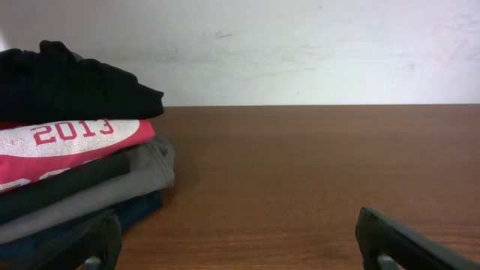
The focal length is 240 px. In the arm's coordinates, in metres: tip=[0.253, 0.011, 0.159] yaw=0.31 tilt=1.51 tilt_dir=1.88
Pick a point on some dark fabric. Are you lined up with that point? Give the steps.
Dark fabric: at (57, 88)
Where the gripper would land if it went straight down: below the picture
Offset right in the picture ≈ -0.196 m
Offset up in the picture ≈ 0.184 m
Picture right, in the arm's axes = (cos(yaw), sin(yaw)) = (cos(0.31), sin(0.31)) = (0.952, 0.305)
Picture up, in the arm's axes = (-sin(yaw), cos(yaw)) = (-0.305, 0.952)
Move = offset right × picture right + offset up × picture up = -0.196 × (0.952, 0.305) + 0.184 × (-0.305, 0.952) = (-0.243, 0.115) m
Target = tip + move = (0.253, 0.011) + (-0.243, 0.115) = (0.010, 0.126) m
Distance to move = √((-0.243)² + 0.115²) = 0.269 m
Lined up (within 0.02 m)? 0.269 ≥ 0.02, so no
